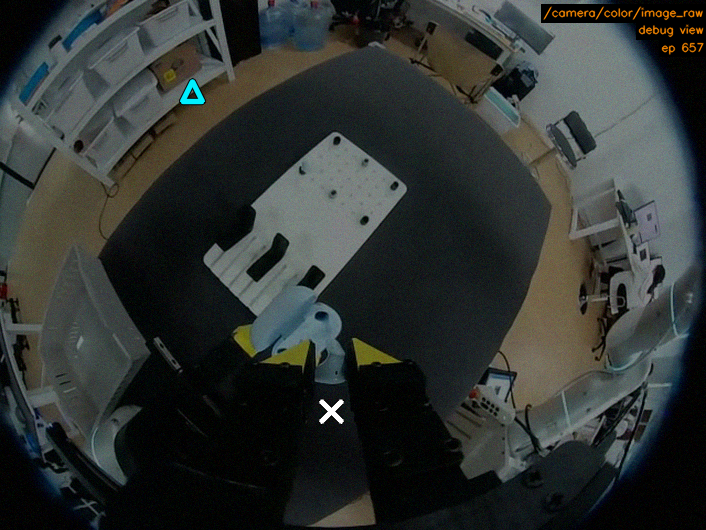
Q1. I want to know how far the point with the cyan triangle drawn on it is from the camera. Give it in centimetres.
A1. 100.3cm

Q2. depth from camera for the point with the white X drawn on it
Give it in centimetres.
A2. 28.8cm

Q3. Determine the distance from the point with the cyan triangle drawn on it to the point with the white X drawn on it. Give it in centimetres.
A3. 177.7cm

